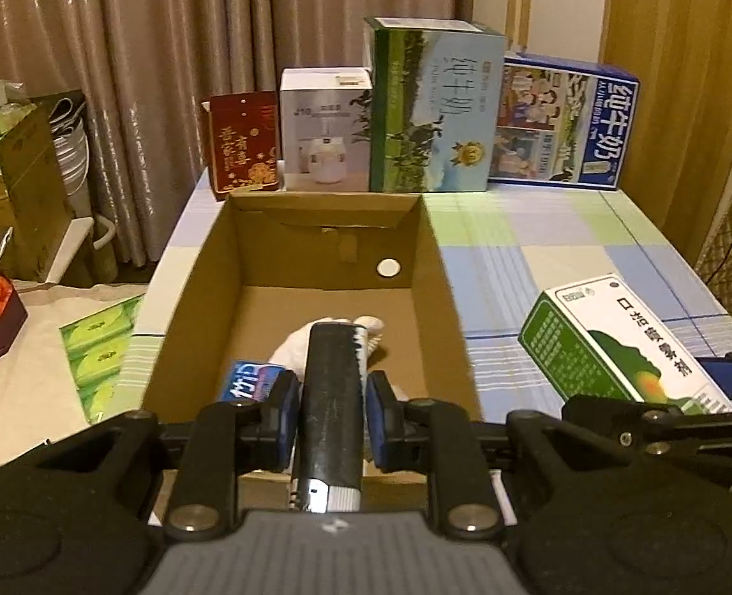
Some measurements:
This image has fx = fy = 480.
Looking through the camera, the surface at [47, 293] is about 943 millimeters away.
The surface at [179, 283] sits 571 millimeters from the camera.
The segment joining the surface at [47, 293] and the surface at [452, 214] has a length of 919 millimeters.
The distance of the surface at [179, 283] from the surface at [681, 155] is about 1087 millimeters.
